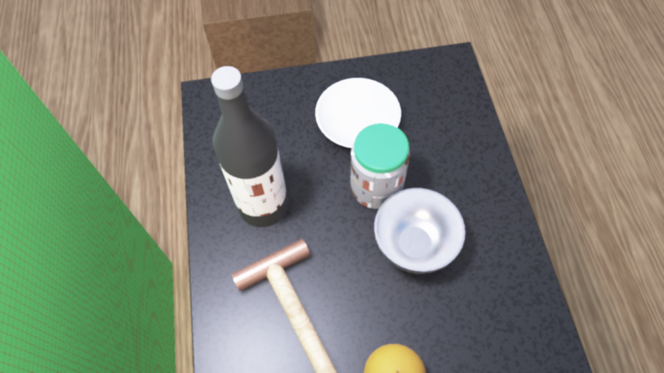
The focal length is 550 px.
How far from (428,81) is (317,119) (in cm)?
21.2

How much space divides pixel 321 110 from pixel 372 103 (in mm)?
89

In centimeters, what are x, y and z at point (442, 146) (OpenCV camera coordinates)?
(17.5, -6.3, 87.7)

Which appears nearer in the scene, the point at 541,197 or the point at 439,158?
the point at 439,158

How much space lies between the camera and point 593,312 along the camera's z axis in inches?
62.66

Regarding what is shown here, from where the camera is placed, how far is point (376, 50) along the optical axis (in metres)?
2.06

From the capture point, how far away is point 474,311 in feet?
2.47

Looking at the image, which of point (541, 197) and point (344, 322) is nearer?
point (344, 322)

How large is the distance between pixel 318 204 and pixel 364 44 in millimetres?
1373

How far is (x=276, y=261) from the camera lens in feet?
2.51

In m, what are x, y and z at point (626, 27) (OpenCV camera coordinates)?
(1.120, -0.607, 2.094)

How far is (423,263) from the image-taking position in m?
0.78

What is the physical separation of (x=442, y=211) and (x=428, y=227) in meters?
0.03

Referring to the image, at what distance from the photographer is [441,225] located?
798mm

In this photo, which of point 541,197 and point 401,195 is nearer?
point 401,195

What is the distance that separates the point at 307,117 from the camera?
2.979ft

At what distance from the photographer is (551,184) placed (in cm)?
178.7
